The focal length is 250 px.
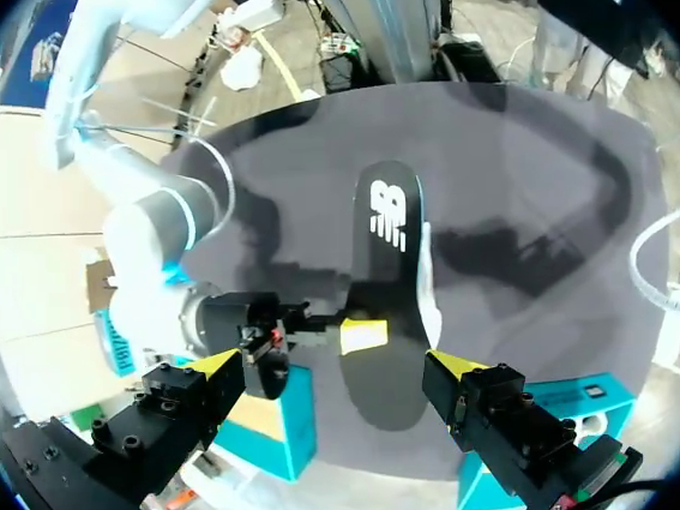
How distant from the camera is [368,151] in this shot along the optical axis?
0.488 meters

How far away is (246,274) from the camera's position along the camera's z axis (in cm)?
60.8

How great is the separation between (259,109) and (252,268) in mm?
1405

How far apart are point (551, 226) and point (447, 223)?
0.222 meters

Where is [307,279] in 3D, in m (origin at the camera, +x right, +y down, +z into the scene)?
(-0.070, 0.052, 0.547)

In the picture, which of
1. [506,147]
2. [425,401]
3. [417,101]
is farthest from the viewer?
[417,101]

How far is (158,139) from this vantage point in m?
1.594

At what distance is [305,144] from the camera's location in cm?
53.6

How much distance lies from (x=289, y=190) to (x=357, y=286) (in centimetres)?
40.1

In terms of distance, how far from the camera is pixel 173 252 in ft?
0.877

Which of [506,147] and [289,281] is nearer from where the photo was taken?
[506,147]

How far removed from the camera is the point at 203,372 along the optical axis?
0.074 meters

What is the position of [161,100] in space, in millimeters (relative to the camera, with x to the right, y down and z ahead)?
(-1556, -1368, 1496)

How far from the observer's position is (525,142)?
371 millimetres

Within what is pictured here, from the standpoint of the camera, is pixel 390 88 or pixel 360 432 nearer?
pixel 390 88

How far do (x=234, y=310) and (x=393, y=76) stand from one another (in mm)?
947

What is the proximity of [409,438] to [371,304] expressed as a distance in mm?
493

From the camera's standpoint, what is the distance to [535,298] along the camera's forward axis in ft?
1.247

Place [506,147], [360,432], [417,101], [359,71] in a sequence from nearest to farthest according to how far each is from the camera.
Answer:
[506,147] → [417,101] → [360,432] → [359,71]

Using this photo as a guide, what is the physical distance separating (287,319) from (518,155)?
0.500 metres

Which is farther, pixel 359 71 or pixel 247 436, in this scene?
pixel 359 71

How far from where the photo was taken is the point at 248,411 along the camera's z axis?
63.6 centimetres

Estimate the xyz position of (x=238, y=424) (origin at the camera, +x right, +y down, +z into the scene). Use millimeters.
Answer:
(-339, 565, 660)
